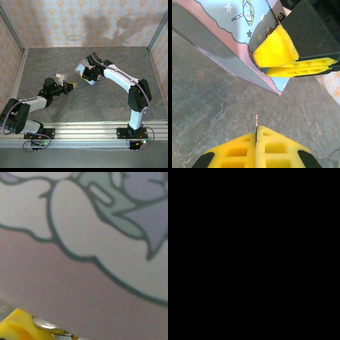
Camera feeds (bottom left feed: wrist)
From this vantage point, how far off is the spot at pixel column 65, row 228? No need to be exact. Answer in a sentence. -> The image puts the spot at pixel column 65, row 228 at a depth of 2 inches.
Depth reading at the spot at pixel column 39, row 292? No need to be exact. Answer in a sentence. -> Judging by eye, the spot at pixel column 39, row 292 is 2 inches from the camera.
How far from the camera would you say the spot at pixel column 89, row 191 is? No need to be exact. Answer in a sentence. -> Along the camera's viewing axis, the spot at pixel column 89, row 191 is 2 inches out.
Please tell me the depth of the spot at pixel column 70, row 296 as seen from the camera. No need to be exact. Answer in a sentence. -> The depth of the spot at pixel column 70, row 296 is 2 inches.
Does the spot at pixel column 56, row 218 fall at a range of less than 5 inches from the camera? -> yes
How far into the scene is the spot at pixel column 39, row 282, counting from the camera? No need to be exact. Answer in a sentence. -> The spot at pixel column 39, row 282 sits 2 inches from the camera.
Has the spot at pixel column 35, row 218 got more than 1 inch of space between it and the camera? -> yes
